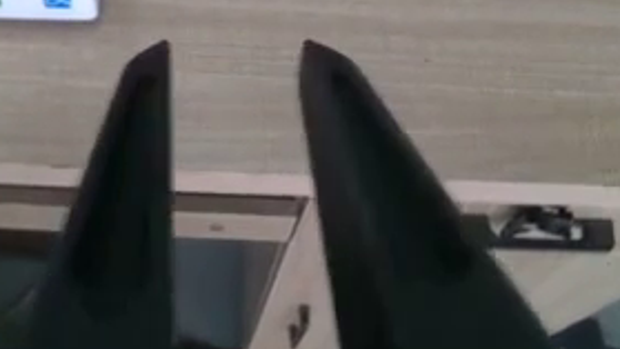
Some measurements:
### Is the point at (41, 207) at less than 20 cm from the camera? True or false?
False.

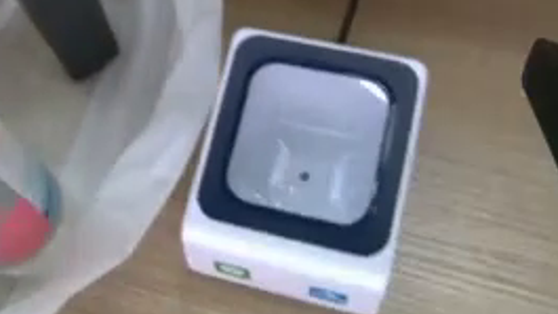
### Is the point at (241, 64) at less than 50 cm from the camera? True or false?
True.

